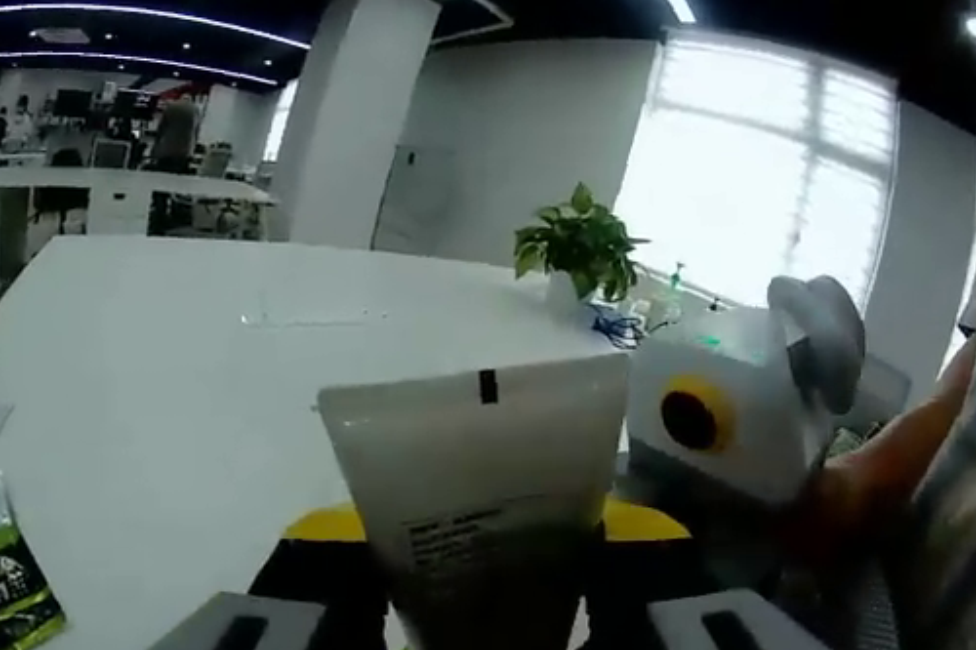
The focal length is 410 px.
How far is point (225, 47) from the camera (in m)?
4.218
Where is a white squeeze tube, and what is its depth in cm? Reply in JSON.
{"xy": [479, 473], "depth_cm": 6.9}
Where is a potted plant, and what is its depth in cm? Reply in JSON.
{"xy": [582, 244], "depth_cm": 109.5}
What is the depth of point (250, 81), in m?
5.038
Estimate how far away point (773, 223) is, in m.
1.935
